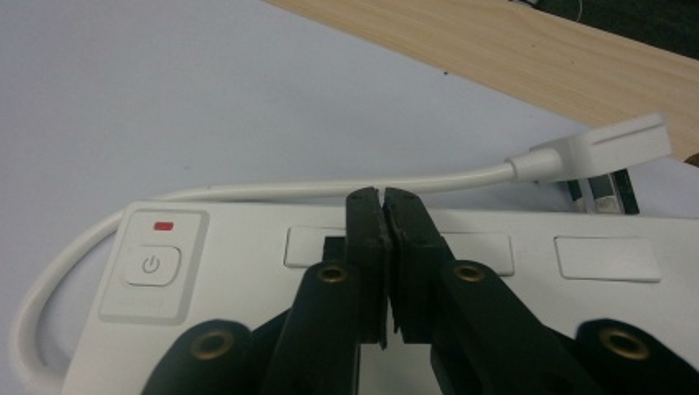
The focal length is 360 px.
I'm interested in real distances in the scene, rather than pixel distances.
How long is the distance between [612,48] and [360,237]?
0.747 ft

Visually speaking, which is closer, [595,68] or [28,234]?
[28,234]

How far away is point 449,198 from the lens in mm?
152

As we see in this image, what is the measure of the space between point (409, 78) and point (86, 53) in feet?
0.602

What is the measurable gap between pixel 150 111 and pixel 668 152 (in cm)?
22.0

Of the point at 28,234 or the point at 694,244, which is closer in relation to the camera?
the point at 694,244

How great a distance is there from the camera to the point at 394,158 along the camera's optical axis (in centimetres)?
16.2

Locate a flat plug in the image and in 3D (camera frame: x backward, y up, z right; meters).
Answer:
(615, 144), at (-0.120, 0.018, 0.090)

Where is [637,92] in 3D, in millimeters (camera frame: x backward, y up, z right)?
(-198, 59, 161)

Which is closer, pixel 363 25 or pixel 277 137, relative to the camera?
pixel 277 137

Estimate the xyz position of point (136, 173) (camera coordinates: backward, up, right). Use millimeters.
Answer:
(-165, 11, -98)

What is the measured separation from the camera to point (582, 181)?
13.4 cm

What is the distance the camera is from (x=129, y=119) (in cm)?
18.0

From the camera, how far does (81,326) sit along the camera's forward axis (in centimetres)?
13.4

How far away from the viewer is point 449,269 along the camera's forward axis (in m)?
0.073

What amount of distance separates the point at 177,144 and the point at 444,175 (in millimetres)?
125

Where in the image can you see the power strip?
[511, 288]

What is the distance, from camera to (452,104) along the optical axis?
174 mm

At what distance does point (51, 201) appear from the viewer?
160mm
